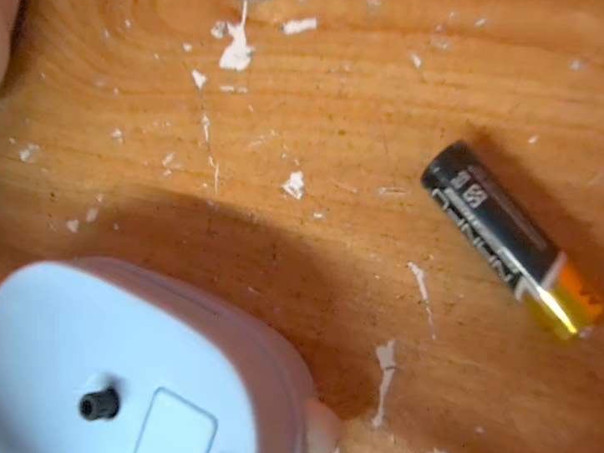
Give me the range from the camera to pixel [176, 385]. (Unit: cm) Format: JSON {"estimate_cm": 11.9}
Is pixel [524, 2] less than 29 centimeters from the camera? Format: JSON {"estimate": true}
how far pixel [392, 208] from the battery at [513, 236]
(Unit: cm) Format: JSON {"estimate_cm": 3.5}
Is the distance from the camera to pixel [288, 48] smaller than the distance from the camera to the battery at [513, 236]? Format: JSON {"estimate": false}
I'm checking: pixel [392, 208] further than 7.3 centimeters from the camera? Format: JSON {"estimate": true}
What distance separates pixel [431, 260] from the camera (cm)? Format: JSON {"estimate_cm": 14.3}
